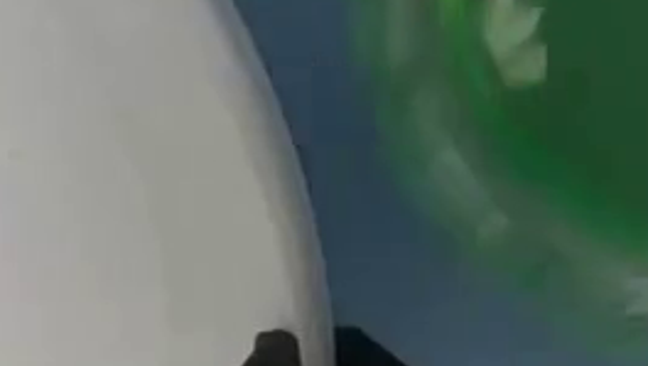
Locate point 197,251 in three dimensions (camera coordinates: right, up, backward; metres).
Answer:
(-0.018, -0.010, -0.113)

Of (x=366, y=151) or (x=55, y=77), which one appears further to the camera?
(x=366, y=151)

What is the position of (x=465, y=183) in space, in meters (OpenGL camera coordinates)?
(0.030, 0.000, -0.175)

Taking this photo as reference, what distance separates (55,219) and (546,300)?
0.105 m

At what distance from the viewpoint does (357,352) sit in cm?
9.6

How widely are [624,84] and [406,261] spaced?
57mm

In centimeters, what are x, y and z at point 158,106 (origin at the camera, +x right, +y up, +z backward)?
(-2.3, 1.0, -10.8)

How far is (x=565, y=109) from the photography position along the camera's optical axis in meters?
0.168

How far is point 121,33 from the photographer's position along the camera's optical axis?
106 millimetres

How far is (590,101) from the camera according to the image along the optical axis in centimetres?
16.7

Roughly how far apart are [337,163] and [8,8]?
0.286 ft

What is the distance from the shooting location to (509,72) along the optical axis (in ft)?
0.557

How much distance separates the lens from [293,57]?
0.182m

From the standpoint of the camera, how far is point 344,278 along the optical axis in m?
0.186

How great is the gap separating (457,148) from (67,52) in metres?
0.091

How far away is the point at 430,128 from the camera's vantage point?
0.175m

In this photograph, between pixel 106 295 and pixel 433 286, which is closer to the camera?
pixel 106 295

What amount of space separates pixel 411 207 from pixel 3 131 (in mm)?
91

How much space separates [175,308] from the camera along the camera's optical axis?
11.8 centimetres

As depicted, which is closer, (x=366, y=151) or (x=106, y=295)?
(x=106, y=295)
